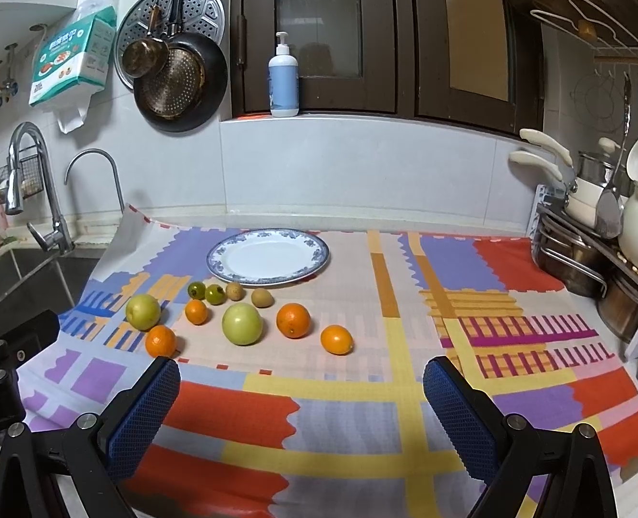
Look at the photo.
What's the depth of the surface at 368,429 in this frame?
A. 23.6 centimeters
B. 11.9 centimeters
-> A. 23.6 centimeters
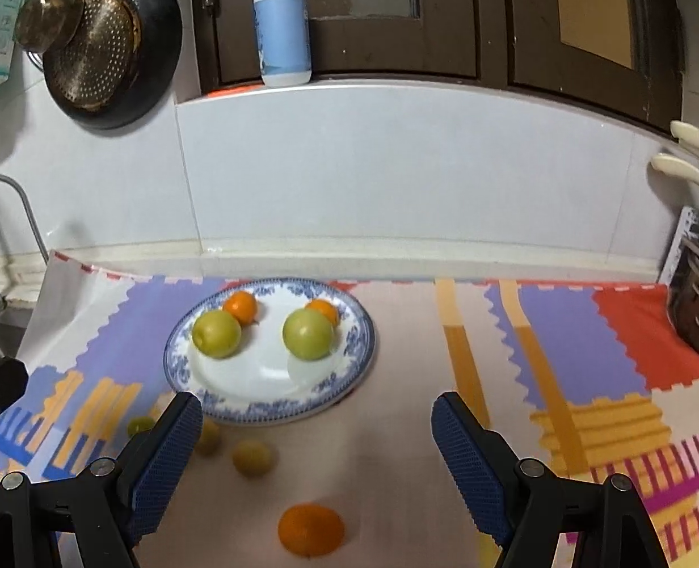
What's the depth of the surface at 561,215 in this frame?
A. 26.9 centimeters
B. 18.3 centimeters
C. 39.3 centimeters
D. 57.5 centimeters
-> C. 39.3 centimeters
